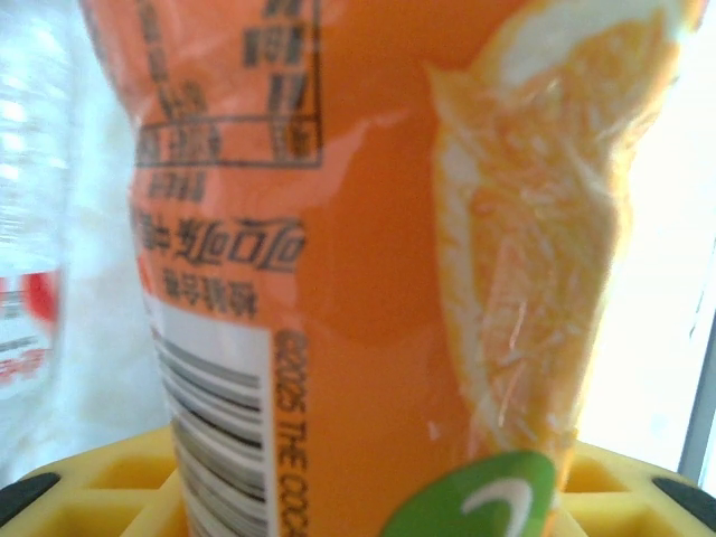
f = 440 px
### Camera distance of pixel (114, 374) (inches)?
Roughly 7.5 in

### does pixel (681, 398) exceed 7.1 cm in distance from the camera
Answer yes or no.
Yes

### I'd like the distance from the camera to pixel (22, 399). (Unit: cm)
Roughly 20.0 cm

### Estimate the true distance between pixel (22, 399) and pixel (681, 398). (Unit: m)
Roughly 0.270 m

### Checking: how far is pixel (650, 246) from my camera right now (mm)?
Roughly 147 mm

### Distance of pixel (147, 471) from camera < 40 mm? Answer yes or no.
No

